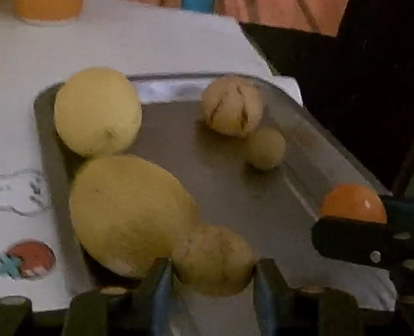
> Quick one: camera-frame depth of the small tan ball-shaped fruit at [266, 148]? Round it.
Somewhere near 31 centimetres.
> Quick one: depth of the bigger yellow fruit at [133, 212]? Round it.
Somewhere near 20 centimetres.
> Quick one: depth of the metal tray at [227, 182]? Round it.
Somewhere near 30 centimetres.
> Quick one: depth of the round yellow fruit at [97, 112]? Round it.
Somewhere near 27 centimetres.
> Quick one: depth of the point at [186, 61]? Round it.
Somewhere near 46 centimetres.
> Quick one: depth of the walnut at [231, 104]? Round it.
Somewhere near 32 centimetres.
